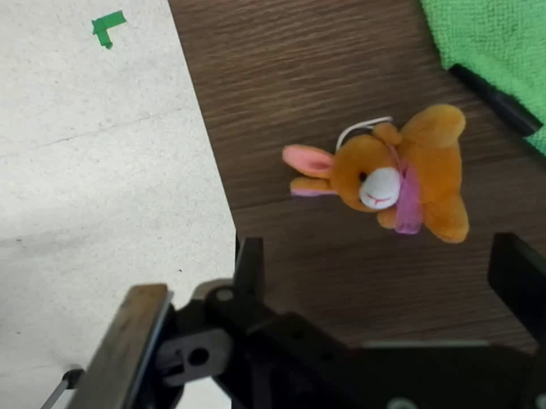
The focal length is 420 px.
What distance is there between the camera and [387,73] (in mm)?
198

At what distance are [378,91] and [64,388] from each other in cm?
145.4

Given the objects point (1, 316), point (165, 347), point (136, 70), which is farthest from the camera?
point (1, 316)

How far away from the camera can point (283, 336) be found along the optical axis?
0.089m

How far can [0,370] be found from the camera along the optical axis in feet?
4.503

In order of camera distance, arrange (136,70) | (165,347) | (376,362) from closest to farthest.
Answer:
(376,362) < (165,347) < (136,70)

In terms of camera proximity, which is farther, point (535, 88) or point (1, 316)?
point (1, 316)

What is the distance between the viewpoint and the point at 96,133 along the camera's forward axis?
1021 millimetres

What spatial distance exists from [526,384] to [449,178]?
119 millimetres

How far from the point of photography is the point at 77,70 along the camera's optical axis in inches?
38.11

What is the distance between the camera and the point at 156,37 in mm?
911

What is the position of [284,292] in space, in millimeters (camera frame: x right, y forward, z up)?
(7, 255, -54)

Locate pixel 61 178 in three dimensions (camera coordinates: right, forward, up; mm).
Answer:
(-519, 1081, 65)

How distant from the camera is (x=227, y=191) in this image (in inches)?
9.25

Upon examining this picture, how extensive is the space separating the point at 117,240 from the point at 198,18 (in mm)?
1017

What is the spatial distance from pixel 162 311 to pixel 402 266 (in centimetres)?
16.2

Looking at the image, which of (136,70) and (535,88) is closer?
(535,88)

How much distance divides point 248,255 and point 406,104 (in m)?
0.117

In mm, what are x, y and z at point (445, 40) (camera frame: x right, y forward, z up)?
(78, 183, 75)

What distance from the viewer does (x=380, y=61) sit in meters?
0.196

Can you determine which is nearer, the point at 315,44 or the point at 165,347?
the point at 165,347

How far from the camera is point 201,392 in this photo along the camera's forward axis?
123.4cm

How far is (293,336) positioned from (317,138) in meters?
0.142
